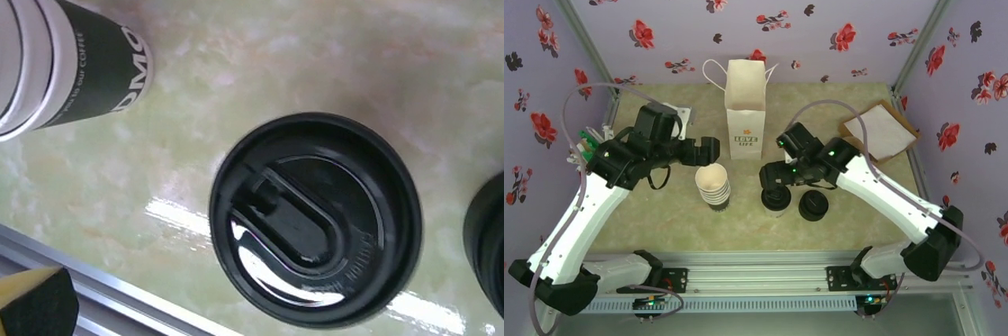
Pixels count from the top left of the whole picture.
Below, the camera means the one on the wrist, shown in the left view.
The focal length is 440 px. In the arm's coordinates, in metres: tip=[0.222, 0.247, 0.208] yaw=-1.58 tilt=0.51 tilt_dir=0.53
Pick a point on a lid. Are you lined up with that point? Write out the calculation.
Lid: at (315, 235)
Spot straight below the gripper: (343, 208)
Offset right in the picture ≈ -0.010 m
Offset up in the picture ≈ -0.010 m
Picture right, in the arm's axes = (cos(yaw), sin(yaw)) = (cos(-1.58), sin(-1.58)) = (-0.009, -1.000)
Picture up, in the arm's axes = (-sin(yaw), cos(yaw)) = (1.000, -0.009)
Move = offset right · picture right + offset up · picture up = -0.010 · (-0.009, -1.000) + (-0.010) · (1.000, -0.009) = (-0.010, 0.010) m
New position = tip + move = (0.222, 0.247) + (-0.010, 0.010) = (0.212, 0.257) m
Distance to move = √((-0.010)² + 0.010²) = 0.014 m
Lined up (within 0.02 m)? 0.014 < 0.02, so yes
